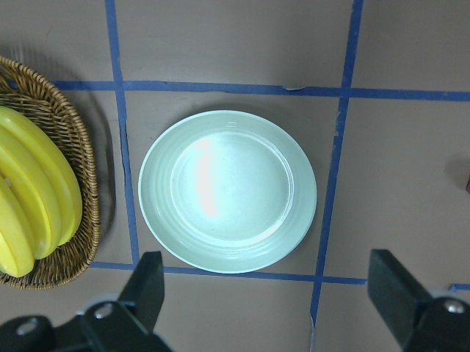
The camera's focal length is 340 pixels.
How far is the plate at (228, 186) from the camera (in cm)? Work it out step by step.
Real span ≈ 19.6 cm
Opposite edges: (138, 192), (316, 192)
Span in pixels = 316 − 138 = 178 px
Depth = focal length × real span / span in pixels = 340 × 19.6 / 178 = 37.4 cm
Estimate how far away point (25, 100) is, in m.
0.370
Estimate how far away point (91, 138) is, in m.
0.389
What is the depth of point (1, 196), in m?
0.300
